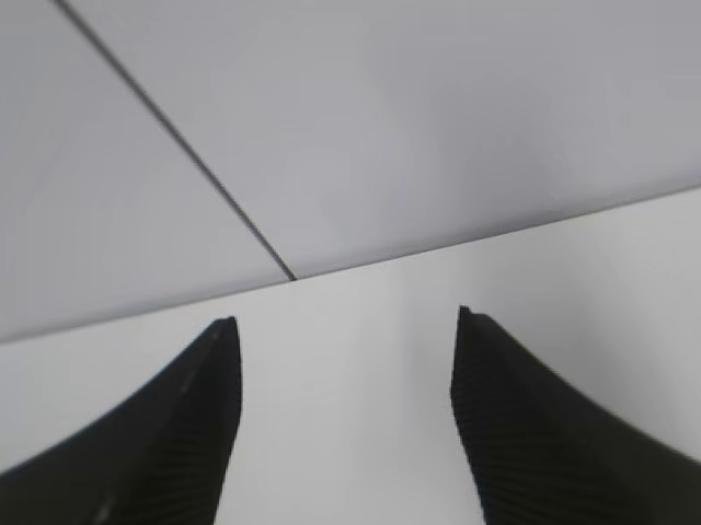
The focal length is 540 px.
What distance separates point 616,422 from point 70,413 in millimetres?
354

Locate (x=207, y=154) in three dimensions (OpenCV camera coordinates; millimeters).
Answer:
(-73, -44, 272)

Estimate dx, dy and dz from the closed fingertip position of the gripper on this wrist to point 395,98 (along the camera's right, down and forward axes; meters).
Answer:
(0.021, -0.093, 0.131)

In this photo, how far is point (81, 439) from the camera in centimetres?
7.4

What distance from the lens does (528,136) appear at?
280 millimetres

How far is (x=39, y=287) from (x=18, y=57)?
193mm

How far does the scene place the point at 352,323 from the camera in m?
0.319

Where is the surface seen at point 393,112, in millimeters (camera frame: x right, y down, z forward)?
(20, -63, 258)

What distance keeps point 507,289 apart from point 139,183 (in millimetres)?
208

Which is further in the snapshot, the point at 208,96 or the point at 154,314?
the point at 154,314

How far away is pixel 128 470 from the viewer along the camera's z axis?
0.214 ft

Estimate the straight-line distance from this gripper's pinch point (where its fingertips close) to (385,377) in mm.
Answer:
181

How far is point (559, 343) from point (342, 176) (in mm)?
143

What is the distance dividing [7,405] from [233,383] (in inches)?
13.04

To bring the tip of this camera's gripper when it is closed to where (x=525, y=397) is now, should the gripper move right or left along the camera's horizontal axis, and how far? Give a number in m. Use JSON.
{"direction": "right", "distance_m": 0.028}

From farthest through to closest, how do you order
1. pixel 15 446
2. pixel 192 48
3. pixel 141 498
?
pixel 15 446, pixel 192 48, pixel 141 498

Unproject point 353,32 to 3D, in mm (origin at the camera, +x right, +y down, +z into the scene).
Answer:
(0, -88, 225)

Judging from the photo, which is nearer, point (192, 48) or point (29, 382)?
point (192, 48)

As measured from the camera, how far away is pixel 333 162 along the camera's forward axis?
0.922ft

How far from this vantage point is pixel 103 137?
0.852 ft

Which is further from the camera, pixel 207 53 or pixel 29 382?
pixel 29 382

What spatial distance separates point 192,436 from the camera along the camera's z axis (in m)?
0.088

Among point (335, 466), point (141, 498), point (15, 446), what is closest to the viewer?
point (141, 498)

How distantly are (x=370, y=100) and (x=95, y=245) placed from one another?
195 millimetres

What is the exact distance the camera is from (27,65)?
226 mm

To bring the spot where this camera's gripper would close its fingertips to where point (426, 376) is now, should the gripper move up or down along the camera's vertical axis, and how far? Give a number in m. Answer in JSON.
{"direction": "down", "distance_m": 0.047}

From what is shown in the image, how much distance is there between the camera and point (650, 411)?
24.9 centimetres
